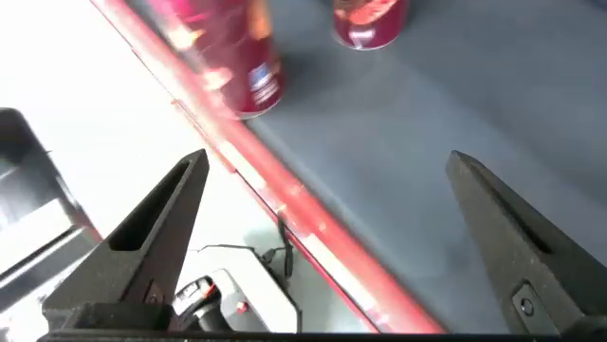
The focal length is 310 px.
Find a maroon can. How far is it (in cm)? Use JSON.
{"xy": [370, 19], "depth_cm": 25.4}
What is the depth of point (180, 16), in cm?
17.4
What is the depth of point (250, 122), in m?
0.273
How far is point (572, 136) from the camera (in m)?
0.233
